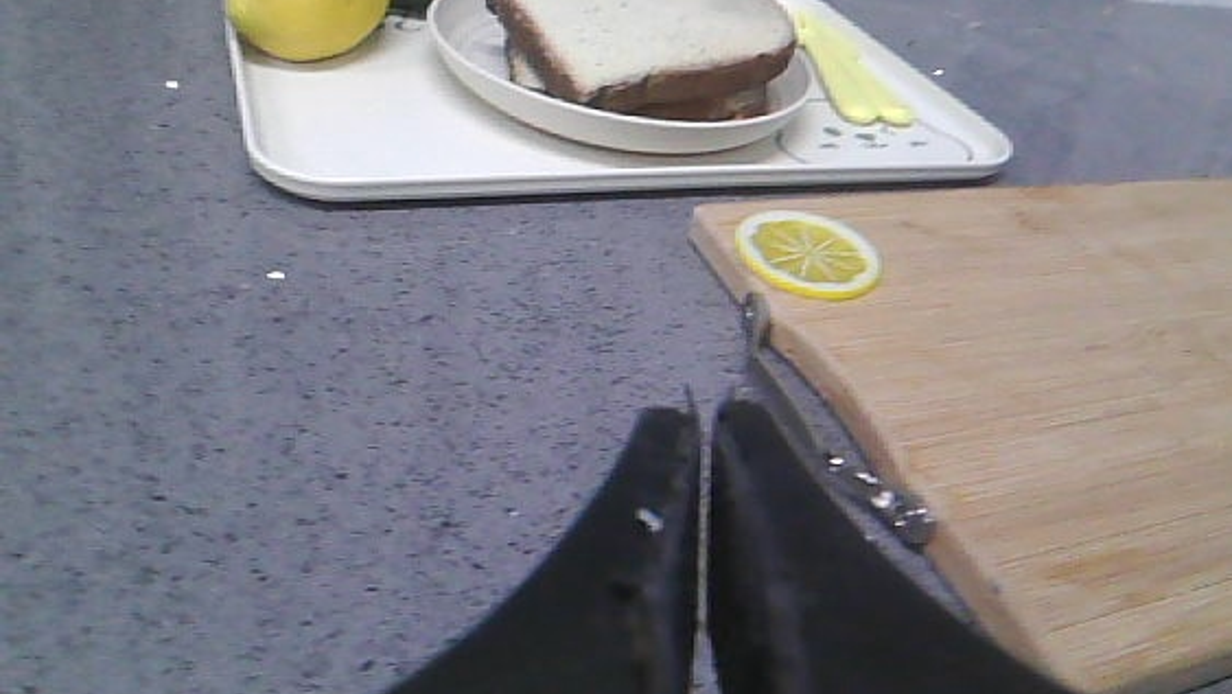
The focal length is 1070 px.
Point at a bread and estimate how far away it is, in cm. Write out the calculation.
Pixel: (629, 33)
Endpoints: (508, 36), (793, 36)
Size in the image = 793 - 508 = 285 px
Actual size ≈ 13.9 cm
Depth = focal length · actual size / size in the image = 1070 · 13.9 / 285 = 52.2 cm
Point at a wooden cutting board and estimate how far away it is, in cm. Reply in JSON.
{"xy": [1130, 384], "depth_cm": 38.9}
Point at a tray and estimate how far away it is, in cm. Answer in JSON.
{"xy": [377, 121], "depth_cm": 48.3}
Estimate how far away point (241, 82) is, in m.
0.46
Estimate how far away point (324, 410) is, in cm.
32.6
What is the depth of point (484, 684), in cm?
6.7
